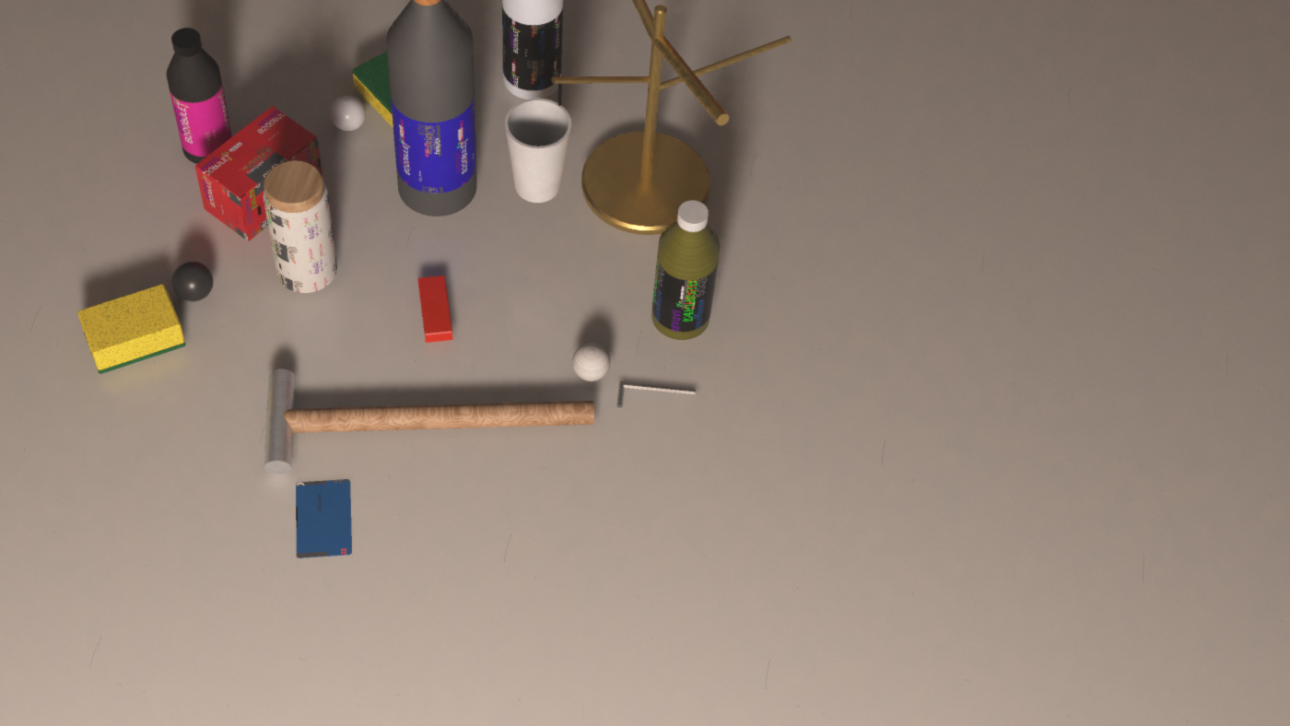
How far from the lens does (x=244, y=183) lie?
201.8cm

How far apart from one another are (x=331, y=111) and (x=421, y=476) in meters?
0.478

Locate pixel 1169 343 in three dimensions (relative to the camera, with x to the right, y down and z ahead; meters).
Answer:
(0.568, -0.021, 2.060)

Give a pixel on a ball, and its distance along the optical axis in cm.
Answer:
(591, 362), 196.0 cm

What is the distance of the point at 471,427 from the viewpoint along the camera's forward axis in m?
1.940

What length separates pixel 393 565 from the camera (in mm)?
1856

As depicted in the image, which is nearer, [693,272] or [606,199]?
[693,272]

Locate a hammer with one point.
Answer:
(398,417)

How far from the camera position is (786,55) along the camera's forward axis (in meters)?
2.270

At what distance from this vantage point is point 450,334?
2001 mm

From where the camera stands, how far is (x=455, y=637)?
1816 mm

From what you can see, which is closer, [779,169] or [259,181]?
[259,181]

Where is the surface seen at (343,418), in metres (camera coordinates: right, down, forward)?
(-0.304, 0.056, 1.919)

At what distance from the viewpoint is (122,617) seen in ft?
5.932

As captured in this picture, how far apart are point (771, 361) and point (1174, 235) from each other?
50.1cm

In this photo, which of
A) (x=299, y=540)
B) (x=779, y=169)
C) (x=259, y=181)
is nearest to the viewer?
(x=299, y=540)

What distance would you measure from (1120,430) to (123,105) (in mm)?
1165

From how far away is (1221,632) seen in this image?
186.4 cm

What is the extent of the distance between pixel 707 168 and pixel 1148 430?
0.564 m
